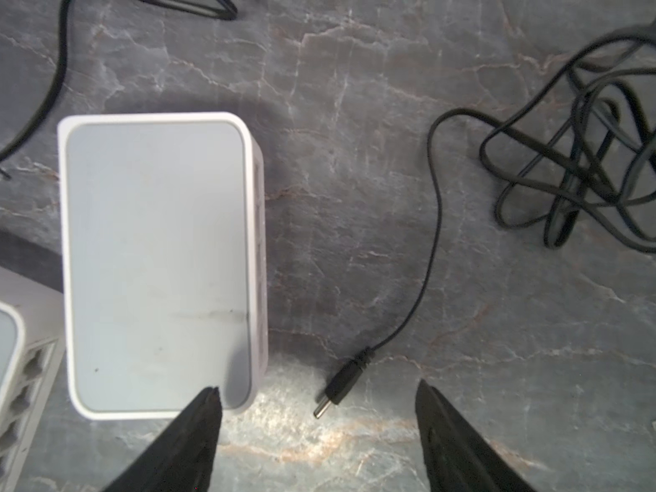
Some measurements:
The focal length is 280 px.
Input: Which direction and how far sideways to align the fingertips with the black plug?
Output: Right by 0.5 inches.
Input: In the approach direction, what's the distance between the fingertips and the black plug?
Output: 0.8 inches.
